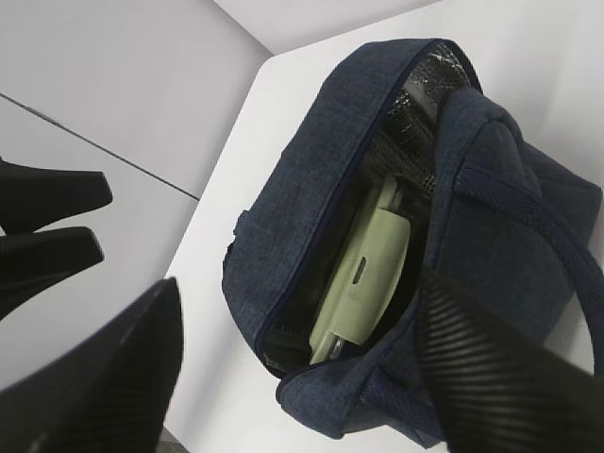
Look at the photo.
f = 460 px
[request] I'd like the distance from the camera to the spot at pixel column 106, row 66. (Unit: cm) Answer in JSON.
[reply] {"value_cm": 72.0}
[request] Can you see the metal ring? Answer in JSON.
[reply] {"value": false}
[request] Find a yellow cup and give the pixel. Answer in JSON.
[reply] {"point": null}
[request] Could you estimate how far the lunch box near column 363, row 284 is from the camera? (Unit: cm) Answer in JSON.
[reply] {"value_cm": 29.8}
[request] Guess how far the spot at pixel column 194, row 138 is from the lens. (Unit: cm) Answer in JSON.
[reply] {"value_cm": 83.1}
